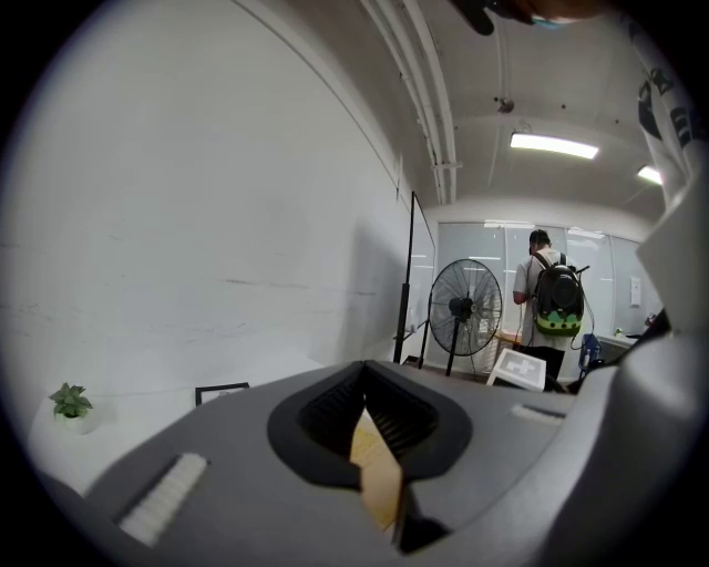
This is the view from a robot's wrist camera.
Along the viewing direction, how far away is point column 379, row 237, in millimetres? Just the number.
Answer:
1262
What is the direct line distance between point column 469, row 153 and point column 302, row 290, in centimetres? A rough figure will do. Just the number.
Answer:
375
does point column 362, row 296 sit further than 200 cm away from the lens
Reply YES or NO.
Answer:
NO
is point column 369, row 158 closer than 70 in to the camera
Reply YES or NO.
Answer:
YES
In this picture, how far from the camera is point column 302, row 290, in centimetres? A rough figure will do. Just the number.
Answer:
65
